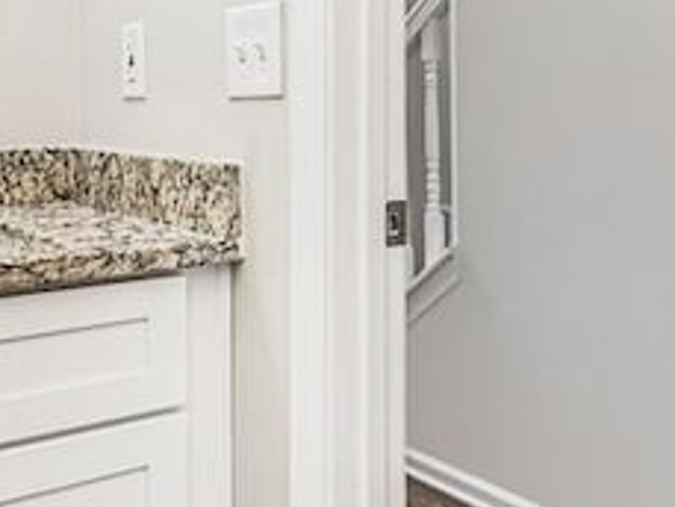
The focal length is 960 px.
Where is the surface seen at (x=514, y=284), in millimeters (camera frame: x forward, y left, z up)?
(2482, -430, -65)

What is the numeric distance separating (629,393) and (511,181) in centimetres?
56

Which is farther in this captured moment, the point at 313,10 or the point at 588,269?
the point at 588,269

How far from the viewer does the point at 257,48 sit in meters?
1.21

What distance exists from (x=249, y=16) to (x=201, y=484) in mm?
622

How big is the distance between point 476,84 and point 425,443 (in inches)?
39.6

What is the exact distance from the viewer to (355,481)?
1.22 metres

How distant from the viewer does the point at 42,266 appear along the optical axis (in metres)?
1.10

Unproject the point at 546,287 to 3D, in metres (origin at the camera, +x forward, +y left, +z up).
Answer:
(2.40, -0.49, -0.07)

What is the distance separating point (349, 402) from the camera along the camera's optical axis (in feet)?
3.95

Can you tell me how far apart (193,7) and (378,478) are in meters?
0.68

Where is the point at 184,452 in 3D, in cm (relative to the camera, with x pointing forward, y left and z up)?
(129, 21, -26)

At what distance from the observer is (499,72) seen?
2.45 meters

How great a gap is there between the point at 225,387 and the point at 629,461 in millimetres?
1261

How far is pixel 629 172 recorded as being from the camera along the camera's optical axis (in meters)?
2.20

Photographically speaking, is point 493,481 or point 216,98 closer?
point 216,98

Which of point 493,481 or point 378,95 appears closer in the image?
point 378,95

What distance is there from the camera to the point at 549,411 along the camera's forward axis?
95.7 inches

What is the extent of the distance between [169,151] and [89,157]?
262 mm

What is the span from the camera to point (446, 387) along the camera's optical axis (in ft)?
8.88

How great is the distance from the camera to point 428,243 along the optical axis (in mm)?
2762
